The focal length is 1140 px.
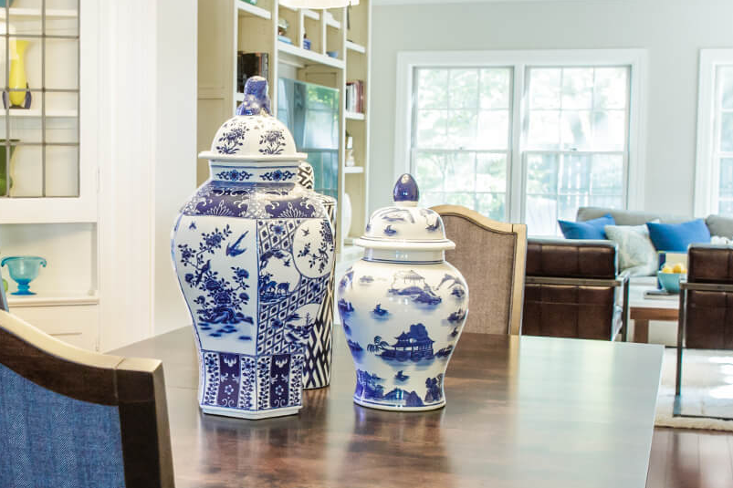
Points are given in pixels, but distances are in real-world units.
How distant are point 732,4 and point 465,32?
80.8 inches

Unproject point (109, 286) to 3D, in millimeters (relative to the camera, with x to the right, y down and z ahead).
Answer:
(-904, 151, 3935)

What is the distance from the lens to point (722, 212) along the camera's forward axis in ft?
31.2

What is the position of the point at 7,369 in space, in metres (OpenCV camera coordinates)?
(-0.31, 0.11, 0.96)

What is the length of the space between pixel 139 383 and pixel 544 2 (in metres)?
9.09

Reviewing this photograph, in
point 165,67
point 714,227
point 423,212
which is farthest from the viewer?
point 714,227

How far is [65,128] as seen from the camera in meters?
3.88

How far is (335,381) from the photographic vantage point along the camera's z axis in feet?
7.44

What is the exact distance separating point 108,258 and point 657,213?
6.23m

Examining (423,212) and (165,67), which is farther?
(165,67)

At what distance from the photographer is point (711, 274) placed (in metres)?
5.68

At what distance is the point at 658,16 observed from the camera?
9.48 m

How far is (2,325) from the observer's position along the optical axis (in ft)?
3.08

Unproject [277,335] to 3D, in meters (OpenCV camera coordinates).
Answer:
(-0.15, 0.15, 1.85)

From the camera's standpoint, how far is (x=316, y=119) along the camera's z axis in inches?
243

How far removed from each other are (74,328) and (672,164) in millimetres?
6552

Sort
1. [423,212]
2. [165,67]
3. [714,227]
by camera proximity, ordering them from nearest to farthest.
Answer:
1. [423,212]
2. [165,67]
3. [714,227]

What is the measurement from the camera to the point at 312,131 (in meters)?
6.08

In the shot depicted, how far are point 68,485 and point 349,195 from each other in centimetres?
715

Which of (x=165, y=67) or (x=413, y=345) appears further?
(x=165, y=67)

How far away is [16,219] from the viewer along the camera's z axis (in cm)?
382

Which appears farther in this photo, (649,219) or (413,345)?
(649,219)

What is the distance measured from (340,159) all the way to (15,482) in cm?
607
